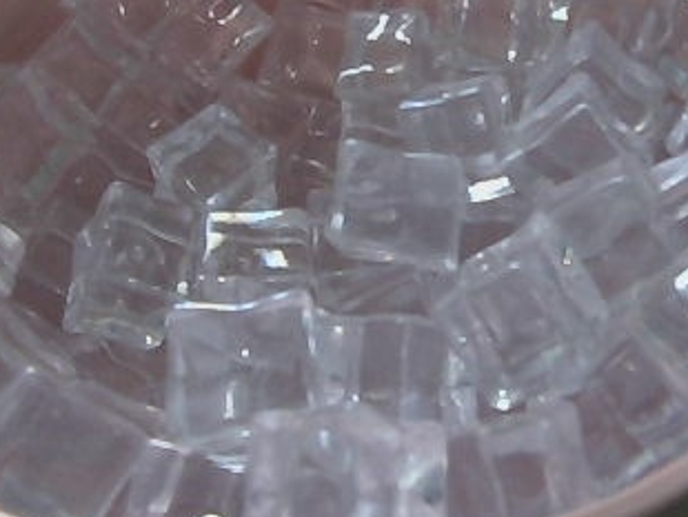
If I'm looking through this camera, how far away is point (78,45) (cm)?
Estimated at 23.3 centimeters.
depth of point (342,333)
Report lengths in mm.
Looks like 173 millimeters.
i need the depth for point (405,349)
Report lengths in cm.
Close to 17.2 centimeters.
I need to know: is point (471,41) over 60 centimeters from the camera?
no
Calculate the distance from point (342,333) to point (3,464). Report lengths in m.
Somewhere around 0.055 meters.
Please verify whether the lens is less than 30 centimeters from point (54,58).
yes
